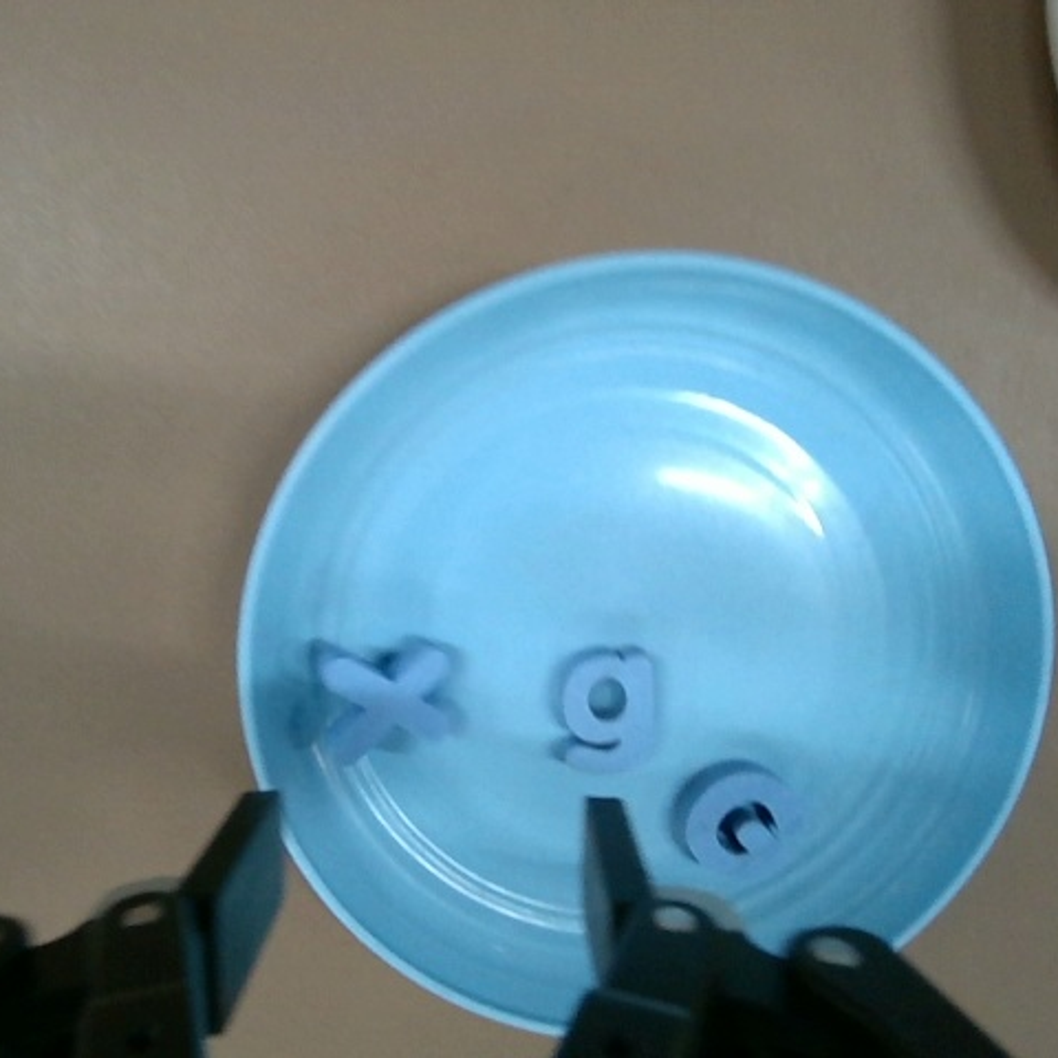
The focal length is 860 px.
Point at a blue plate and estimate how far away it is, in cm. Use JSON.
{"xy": [657, 530], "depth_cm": 22.2}
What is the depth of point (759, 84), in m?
0.21
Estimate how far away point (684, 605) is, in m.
0.23
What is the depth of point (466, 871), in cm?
22.9
